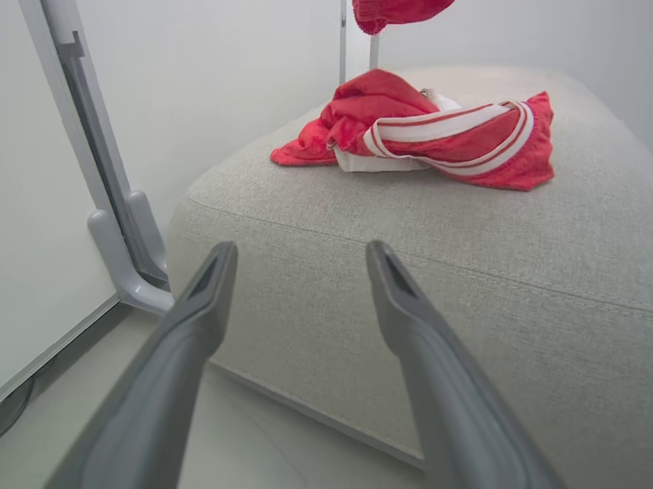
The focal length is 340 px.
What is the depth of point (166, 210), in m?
0.721
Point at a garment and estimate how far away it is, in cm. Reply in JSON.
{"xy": [383, 130], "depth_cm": 29.8}
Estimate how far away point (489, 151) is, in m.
0.293
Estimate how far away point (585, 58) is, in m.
0.992
